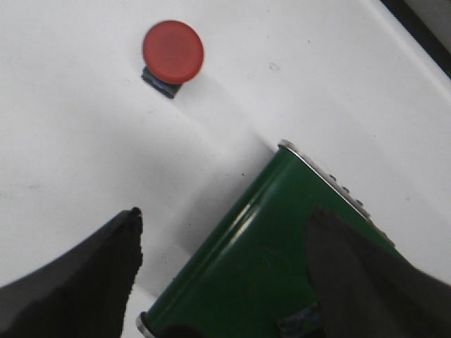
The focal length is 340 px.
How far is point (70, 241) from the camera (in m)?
0.277
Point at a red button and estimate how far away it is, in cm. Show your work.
Location: (173, 49)
Opposite edges: (173, 20), (173, 83)
Size in the image = 83 - 20 = 63 px
Physical size ≈ 3.8 cm
Distance from the camera = focal length × physical size / size in the image = 340 × 3.8 / 63 = 20.5 cm
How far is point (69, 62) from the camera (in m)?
0.273
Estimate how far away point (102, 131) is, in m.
0.280
